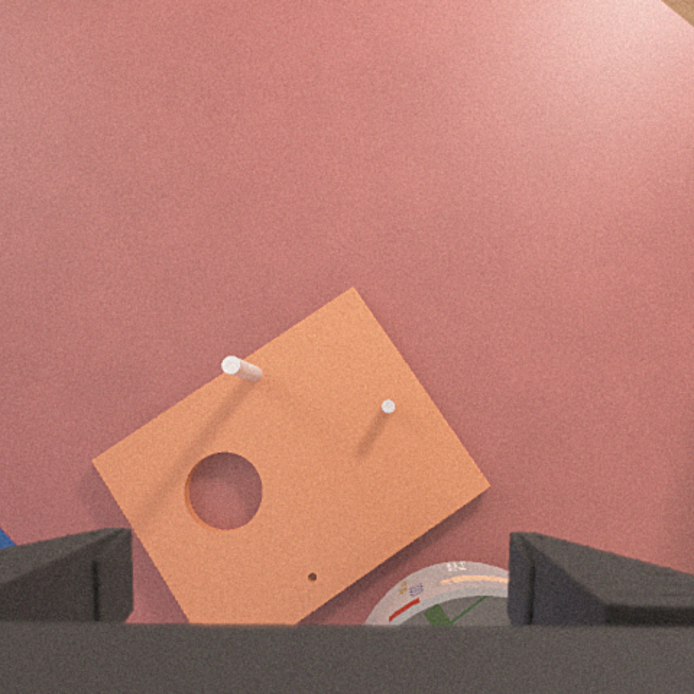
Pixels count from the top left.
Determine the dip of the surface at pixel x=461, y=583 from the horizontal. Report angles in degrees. 89 degrees
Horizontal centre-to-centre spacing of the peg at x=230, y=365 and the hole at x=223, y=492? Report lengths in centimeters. 8 cm
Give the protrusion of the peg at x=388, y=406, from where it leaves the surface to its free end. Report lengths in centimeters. 2 cm
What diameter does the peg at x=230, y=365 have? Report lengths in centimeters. 1 cm
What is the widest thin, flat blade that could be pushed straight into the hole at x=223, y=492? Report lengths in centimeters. 5 cm
